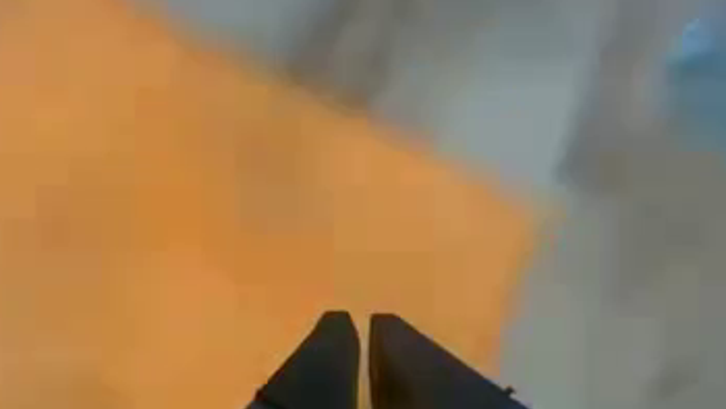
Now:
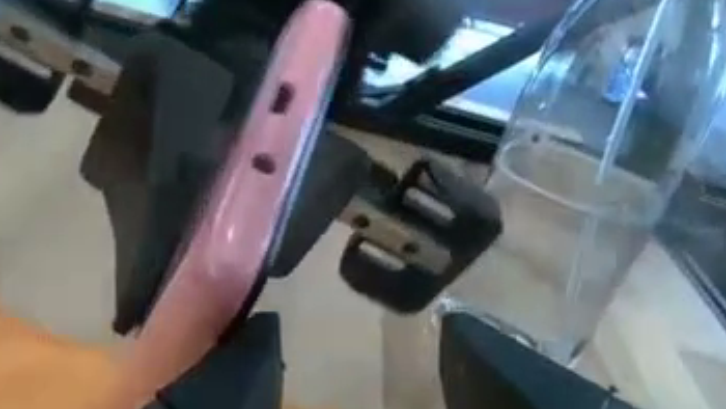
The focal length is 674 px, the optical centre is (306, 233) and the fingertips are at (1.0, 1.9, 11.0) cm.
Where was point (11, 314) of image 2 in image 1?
[153, 13]
